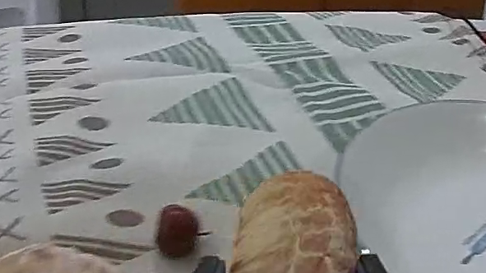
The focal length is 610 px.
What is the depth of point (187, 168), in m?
0.348
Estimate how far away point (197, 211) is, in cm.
31.7
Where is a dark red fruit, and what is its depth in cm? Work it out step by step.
Location: (177, 223)
Opposite edges: (173, 258), (181, 206)
Size in the image = √((181 - 173)² + (258 - 206)²) = 53 px
Actual size ≈ 2.6 cm
Distance = focal length · actual size / size in the image = 610 · 2.6 / 53 = 29.9 cm
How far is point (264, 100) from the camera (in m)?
0.428
